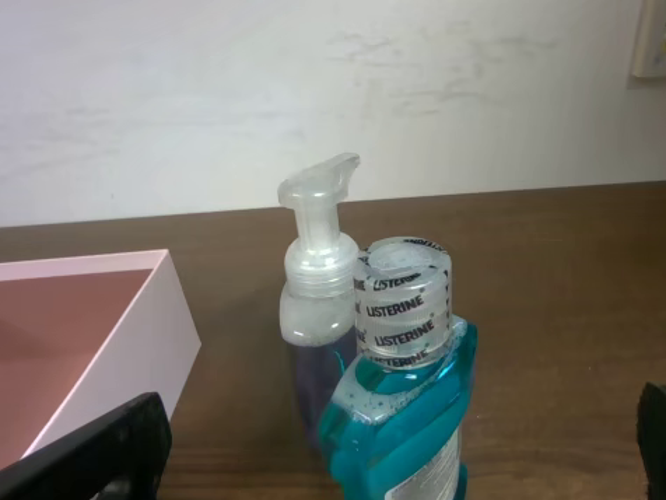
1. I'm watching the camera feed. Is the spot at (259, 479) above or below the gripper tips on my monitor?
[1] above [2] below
2
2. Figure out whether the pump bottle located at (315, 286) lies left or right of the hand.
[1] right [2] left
2
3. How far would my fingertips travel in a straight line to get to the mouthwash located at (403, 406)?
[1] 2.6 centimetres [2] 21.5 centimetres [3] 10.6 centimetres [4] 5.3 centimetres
4
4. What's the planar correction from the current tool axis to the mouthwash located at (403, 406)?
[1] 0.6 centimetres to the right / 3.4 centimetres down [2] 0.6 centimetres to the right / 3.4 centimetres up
1
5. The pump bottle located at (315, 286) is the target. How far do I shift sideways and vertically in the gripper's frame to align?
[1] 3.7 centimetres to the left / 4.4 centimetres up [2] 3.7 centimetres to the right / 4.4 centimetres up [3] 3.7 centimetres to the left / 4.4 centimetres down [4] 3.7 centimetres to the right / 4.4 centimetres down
3
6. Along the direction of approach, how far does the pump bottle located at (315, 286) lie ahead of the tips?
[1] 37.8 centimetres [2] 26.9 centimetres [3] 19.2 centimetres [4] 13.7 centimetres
4
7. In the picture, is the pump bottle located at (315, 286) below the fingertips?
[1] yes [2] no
2
